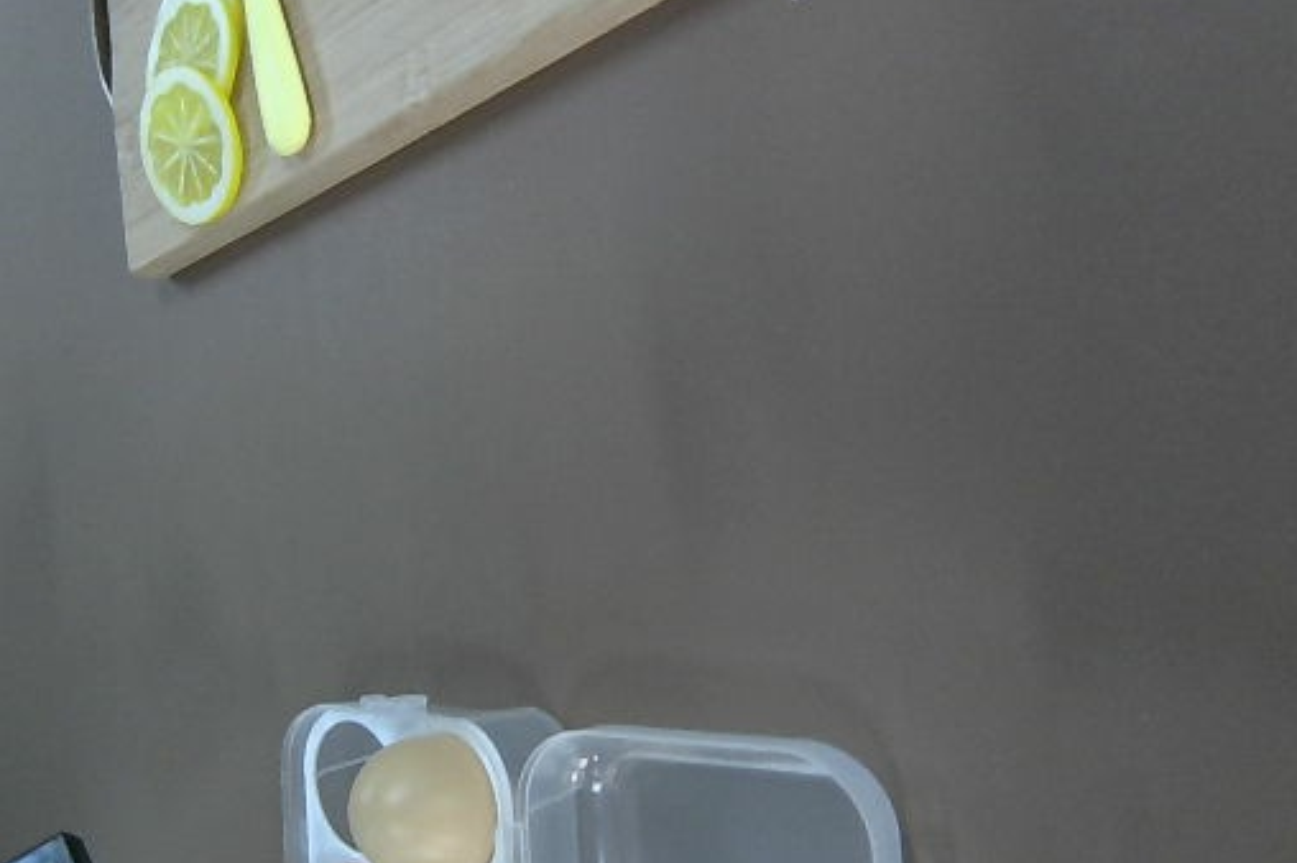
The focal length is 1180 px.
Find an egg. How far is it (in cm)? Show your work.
Pixel: (419, 797)
Endpoints: (348, 810), (496, 810)
Apparent span = 496 − 348 = 148 px
Actual span ≈ 4.1 cm
Distance = focal length × actual span ÷ apparent span = 1180 × 4.1 ÷ 148 = 32.7 cm
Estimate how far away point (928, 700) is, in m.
0.278
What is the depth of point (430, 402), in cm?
39.4
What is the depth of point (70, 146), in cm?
56.3
